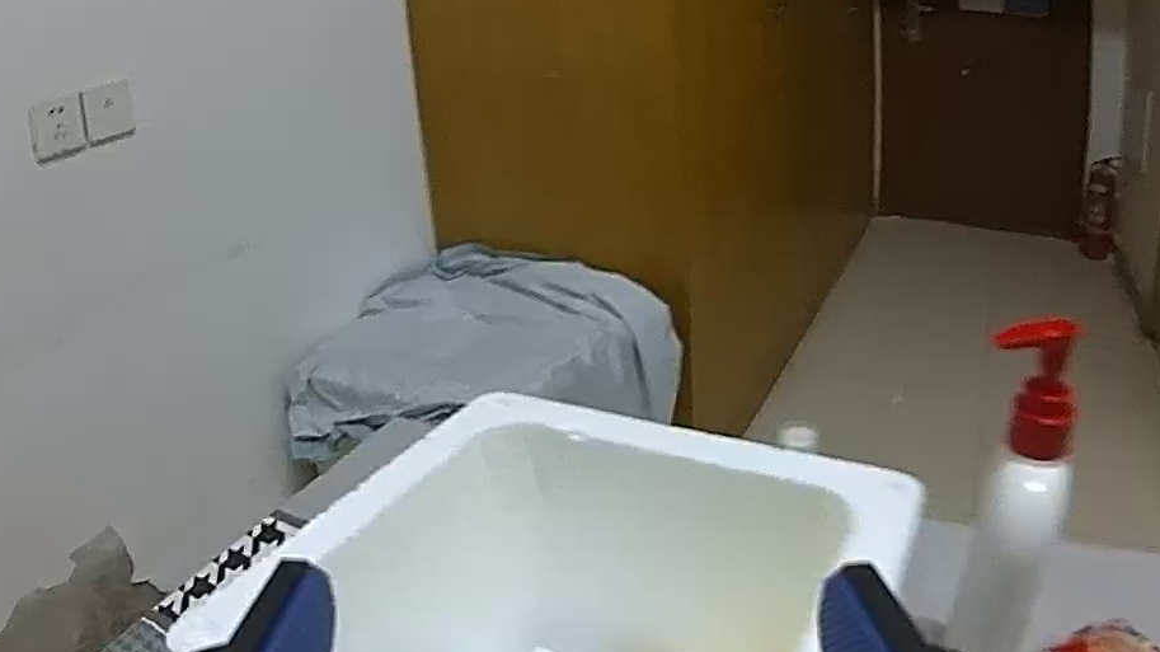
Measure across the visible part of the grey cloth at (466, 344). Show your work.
True span ≈ 68.4 cm
Opposite edges: (302, 364), (671, 320)
Span in the image = √((671 − 302)² + (364 − 320)²) = 372 px
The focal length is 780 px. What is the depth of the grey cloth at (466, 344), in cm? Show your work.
Depth = focal length × true span / span in the image = 780 × 68.4 / 372 = 143.4 cm
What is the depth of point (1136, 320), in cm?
236.6
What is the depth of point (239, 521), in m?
1.322
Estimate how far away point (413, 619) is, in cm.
27.5
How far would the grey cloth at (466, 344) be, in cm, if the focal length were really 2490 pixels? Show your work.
Depth = focal length × true span / span in the image = 2490 × 68.4 / 372 = 457.8 cm
